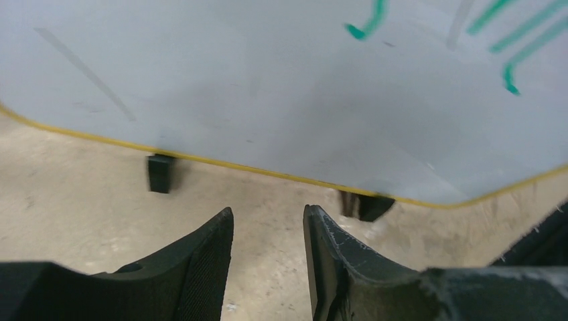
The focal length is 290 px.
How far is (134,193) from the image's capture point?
0.190 m

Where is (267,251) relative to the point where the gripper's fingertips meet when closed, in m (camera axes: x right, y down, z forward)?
(-0.007, 0.039, 0.058)

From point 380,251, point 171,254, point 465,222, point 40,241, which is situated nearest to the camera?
point 171,254

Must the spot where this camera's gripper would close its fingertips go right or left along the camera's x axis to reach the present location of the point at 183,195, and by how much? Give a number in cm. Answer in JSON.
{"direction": "left", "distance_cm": 6.4}

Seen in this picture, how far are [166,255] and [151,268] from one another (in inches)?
0.55

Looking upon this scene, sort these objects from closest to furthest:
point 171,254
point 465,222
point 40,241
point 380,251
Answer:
point 171,254 → point 40,241 → point 380,251 → point 465,222

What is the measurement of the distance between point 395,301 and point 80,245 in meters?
0.205

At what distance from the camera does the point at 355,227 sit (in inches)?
8.80

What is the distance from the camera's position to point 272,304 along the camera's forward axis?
20.3 cm

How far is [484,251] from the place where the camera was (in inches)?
9.80

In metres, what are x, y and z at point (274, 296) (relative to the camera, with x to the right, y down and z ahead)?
(-0.010, 0.095, 0.204)

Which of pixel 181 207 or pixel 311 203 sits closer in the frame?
pixel 181 207

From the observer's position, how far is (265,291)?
203 mm

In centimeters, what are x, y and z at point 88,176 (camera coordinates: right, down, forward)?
(-12.9, 0.9, 18.4)

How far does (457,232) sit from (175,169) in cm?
23.4

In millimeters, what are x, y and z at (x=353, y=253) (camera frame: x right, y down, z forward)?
(20, 27, 86)

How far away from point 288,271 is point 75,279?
18.6 cm

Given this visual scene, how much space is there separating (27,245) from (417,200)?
26.9 cm

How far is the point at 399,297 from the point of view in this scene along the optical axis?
3.8 centimetres

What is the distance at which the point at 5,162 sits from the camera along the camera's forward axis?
0.175m

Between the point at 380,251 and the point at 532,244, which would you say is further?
the point at 532,244

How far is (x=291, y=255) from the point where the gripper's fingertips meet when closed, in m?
0.076

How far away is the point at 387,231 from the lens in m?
0.230

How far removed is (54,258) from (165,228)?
66mm

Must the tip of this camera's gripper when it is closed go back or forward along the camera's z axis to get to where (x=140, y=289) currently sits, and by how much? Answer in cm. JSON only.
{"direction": "back", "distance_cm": 10.3}

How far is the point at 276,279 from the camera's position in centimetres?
20.5
